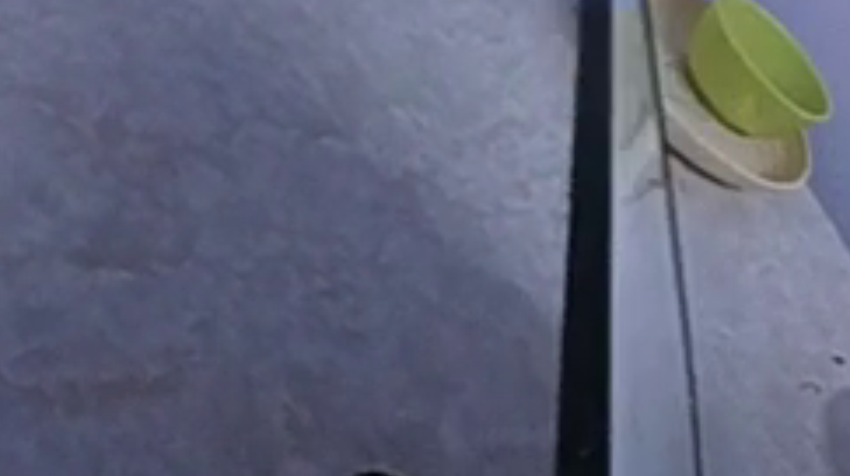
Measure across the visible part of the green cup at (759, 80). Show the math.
Actual size ≈ 10.0 cm
Edges: (701, 22), (807, 128)
Apparent size = √((807 - 701)² + (128 - 22)²) = 150 px
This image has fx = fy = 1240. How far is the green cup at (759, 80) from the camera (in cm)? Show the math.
Depth = focal length · actual size / apparent size = 1240 · 10.0 / 150 = 82.7 cm
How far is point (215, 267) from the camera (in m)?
0.44
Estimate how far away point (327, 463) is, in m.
0.43
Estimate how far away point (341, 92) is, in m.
0.56
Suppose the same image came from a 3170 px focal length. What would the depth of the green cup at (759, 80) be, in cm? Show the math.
Depth = focal length · actual size / apparent size = 3170 · 10.0 / 150 = 211.3 cm
